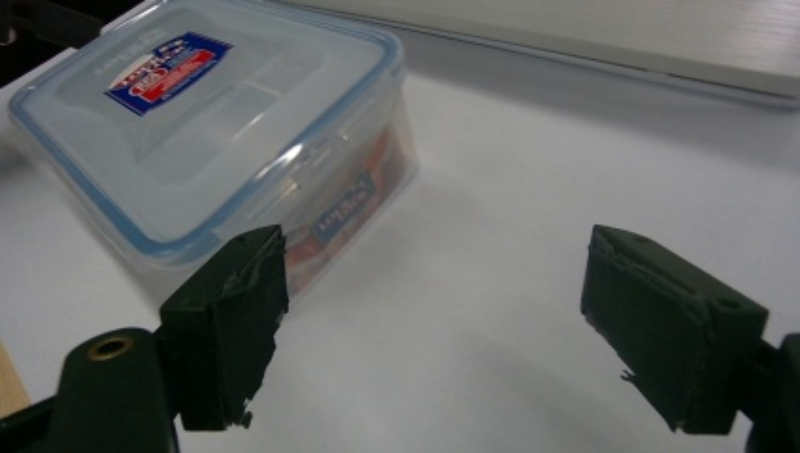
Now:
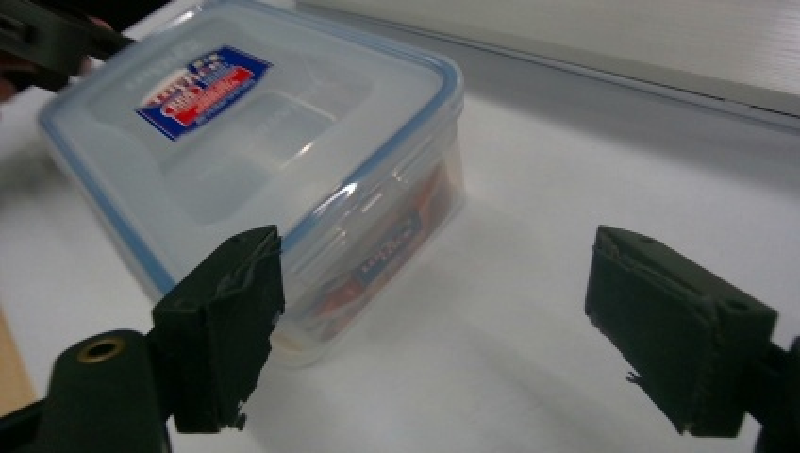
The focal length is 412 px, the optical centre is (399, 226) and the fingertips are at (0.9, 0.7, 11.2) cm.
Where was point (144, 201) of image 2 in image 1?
[113, 169]
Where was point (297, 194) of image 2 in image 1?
[253, 153]
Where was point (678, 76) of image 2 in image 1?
[626, 54]
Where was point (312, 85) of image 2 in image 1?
[268, 61]
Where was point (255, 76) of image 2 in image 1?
[217, 56]
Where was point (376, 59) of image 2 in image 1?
[326, 36]
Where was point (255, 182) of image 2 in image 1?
[216, 146]
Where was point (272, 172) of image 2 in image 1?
[232, 136]
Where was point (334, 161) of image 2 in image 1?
[287, 123]
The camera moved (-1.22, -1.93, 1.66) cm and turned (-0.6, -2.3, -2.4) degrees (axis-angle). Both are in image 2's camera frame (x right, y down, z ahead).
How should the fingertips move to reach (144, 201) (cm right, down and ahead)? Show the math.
In image 1: (113, 169)
Lens distortion: small
With the camera's turn undone = (113, 169) rotated by (0.6, 2.3, 2.4) degrees = (139, 155)
Parallax in y = 155 - 201 = -46 px
Pixels from centre = 155 - 226 = -71 px
Depth = (focal length * move down - pixels from centre * move ahead) / parallax = (412 * (-1.93) - (-71) * 1.66) / (-46) = (-795.16 - (-117.86)) / (-46) = -677.3 / (-46) = 14.7 cm
Right of the camera = (x - centre x) * depth / focal length = (144 - 399) * 14.7 / 412 = -9.1 cm
Down from the camera = (y - centre y) * depth / focal length = (201 - 226) * 14.7 / 412 = -0.9 cm
Offset = (right, down, depth) - fingertips = (-9.1, -0.9, 14.7) - (0.9, 0.7, 11.2) = (-10.0, -1.6, 3.5) cm
Between the fingers? no
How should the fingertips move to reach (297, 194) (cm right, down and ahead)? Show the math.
In image 1: (253, 153)
Lens distortion: small
With the camera's turn undone = (253, 153) rotated by (0.6, 2.3, 2.4) degrees = (274, 144)
Parallax in y = 144 - 194 = -50 px
Pixels from centre = 144 - 226 = -82 px
Depth = (focal length * move down - pixels from centre * move ahead) / parallax = (412 * (-1.93) - (-82) * 1.66) / (-50) = (-795.16 - (-136.12)) / (-50) = -659.04 / (-50) = 13.2 cm
Right of the camera = (x - centre x) * depth / focal length = (297 - 399) * 13.2 / 412 = -3.3 cm
Down from the camera = (y - centre y) * depth / focal length = (194 - 226) * 13.2 / 412 = -1.0 cm
Offset = (right, down, depth) - fingertips = (-3.3, -1.0, 13.2) - (0.9, 0.7, 11.2) = (-4.2, -1.7, 2.0) cm
Between the fingers? no
